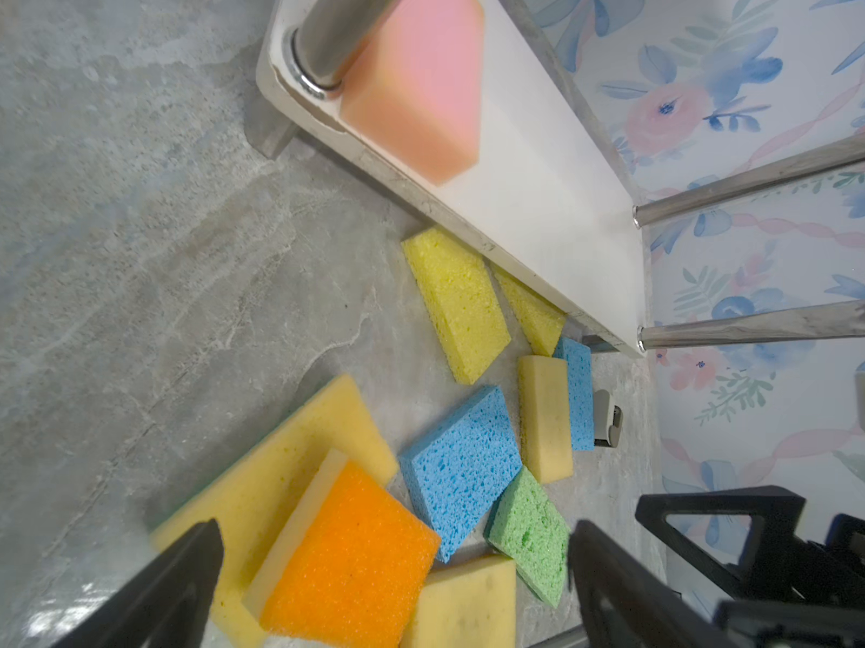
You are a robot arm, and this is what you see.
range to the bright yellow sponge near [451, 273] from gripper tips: 22.4 cm
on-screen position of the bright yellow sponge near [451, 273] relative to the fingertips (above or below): Above
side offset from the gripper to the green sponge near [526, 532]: Right 11.6 cm
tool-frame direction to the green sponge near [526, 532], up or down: Down
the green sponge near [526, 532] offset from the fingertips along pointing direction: 14.7 cm
